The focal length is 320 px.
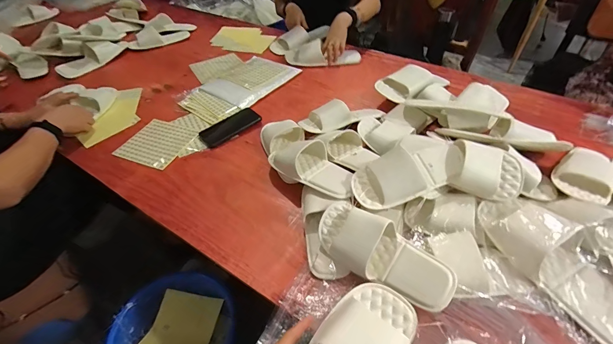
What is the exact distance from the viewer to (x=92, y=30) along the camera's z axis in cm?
120.9

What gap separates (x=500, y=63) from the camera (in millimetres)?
2067

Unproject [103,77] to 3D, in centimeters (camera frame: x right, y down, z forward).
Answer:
(-69.5, -32.5, 107.9)

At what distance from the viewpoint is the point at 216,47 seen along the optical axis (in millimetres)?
1212

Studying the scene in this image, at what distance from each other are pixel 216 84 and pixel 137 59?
1.188ft

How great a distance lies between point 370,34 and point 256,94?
715 mm

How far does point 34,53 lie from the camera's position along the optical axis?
1124 millimetres

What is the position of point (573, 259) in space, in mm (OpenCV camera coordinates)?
(435, 143, 516)

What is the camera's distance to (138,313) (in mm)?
787

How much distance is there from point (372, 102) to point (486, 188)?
1.506 ft

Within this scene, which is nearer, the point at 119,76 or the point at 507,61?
the point at 119,76

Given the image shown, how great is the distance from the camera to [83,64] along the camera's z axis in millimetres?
1146

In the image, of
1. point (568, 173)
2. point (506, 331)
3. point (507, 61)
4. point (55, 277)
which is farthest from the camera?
point (507, 61)

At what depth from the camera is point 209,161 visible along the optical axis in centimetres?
74.6

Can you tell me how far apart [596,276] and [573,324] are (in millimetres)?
92

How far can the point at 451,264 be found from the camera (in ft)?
1.631

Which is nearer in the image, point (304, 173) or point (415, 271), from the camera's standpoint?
point (415, 271)

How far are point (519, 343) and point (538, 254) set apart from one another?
136mm

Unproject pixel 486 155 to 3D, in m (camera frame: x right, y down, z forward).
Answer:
(0.328, -0.029, 0.576)

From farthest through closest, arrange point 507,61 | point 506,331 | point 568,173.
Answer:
point 507,61
point 568,173
point 506,331

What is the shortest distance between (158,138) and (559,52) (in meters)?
1.462

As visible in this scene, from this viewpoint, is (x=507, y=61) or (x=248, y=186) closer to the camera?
(x=248, y=186)

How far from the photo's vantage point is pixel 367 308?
1.391ft
